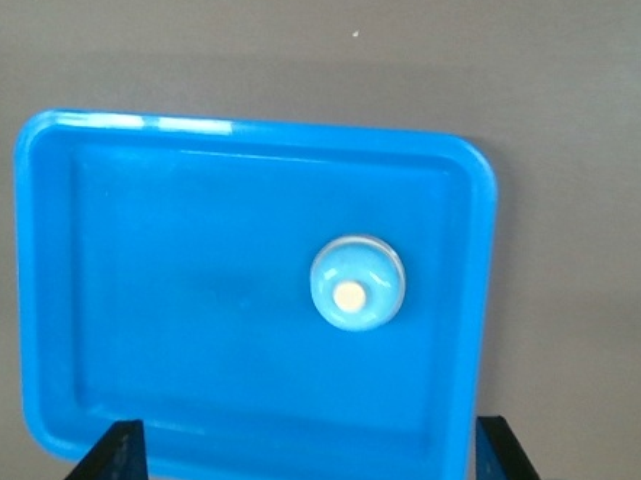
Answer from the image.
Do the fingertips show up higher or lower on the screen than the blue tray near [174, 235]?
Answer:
In the shot, the fingertips appear lower than the blue tray near [174, 235].
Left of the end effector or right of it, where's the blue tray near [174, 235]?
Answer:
Left, judging by the image.
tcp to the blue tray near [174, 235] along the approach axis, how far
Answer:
The blue tray near [174, 235]: 10.0 inches.
